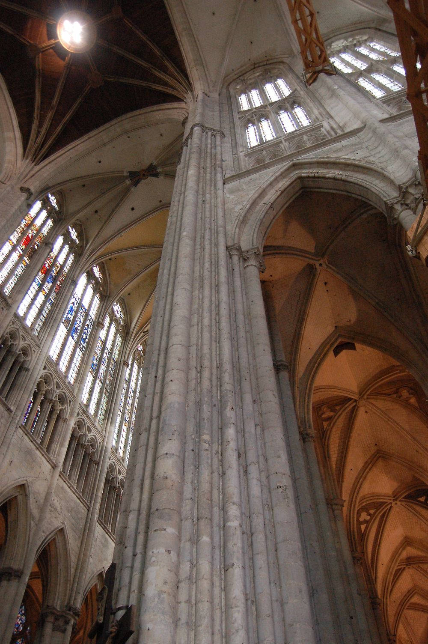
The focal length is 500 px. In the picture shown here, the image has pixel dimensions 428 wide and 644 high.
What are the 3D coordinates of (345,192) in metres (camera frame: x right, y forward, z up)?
(2.56, 9.74, 2.53)

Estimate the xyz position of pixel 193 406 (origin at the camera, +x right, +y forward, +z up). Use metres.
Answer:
(-0.23, 5.54, -0.94)

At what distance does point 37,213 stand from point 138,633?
47.2 ft

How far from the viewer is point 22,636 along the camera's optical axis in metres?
12.3

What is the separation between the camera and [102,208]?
59.1 feet

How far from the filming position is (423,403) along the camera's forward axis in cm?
1639

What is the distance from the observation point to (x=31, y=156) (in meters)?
15.2

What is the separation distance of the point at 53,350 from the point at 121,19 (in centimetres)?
1039

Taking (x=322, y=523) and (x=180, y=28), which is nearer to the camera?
(x=322, y=523)

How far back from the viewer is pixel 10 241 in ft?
45.7

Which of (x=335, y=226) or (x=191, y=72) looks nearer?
(x=335, y=226)

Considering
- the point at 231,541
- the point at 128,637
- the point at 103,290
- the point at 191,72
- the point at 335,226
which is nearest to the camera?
the point at 128,637

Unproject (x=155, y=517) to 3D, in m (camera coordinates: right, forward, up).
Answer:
(-0.52, 4.41, -1.72)

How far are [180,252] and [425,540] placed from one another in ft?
60.0

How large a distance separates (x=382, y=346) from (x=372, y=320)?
764 millimetres

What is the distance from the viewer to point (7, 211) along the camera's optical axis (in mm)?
12898

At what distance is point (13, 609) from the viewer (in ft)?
32.1

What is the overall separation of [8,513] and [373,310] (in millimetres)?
10120

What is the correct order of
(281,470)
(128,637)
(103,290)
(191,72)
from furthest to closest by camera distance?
(103,290) > (191,72) > (281,470) > (128,637)

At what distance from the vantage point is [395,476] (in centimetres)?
1861

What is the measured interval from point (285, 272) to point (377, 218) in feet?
8.81

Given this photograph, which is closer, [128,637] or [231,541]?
[128,637]

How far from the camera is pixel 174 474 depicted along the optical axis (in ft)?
15.6
